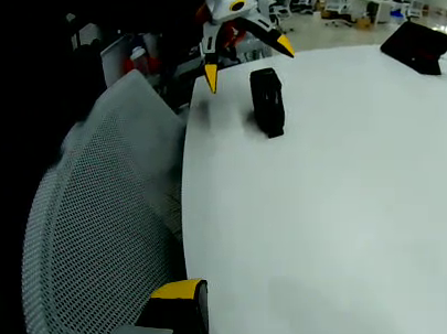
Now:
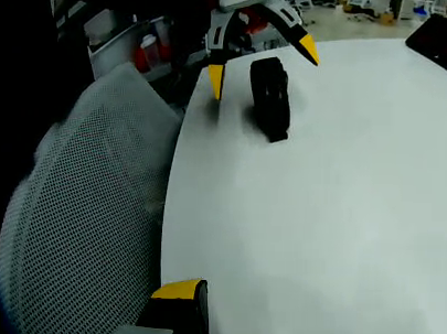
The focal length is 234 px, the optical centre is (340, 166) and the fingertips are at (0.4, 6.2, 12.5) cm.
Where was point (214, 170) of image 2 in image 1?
[219, 170]
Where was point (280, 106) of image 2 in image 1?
[277, 109]
